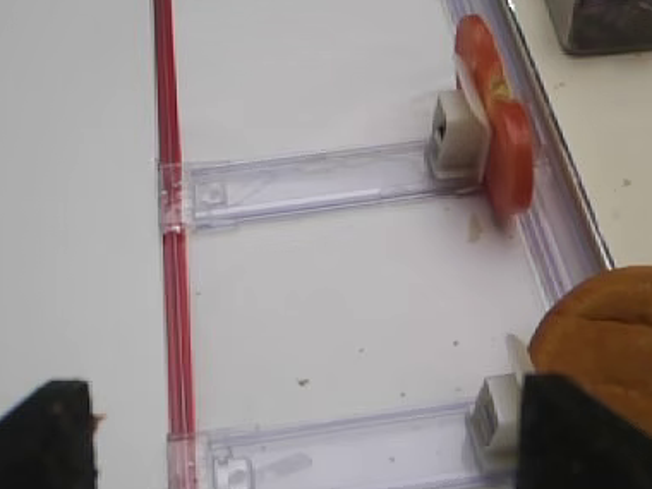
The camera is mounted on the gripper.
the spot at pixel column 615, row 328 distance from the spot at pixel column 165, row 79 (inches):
10
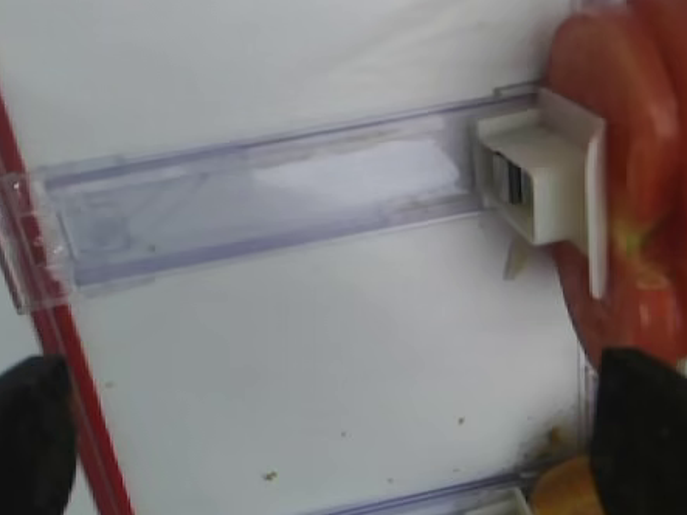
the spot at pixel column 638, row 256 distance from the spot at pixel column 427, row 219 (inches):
3
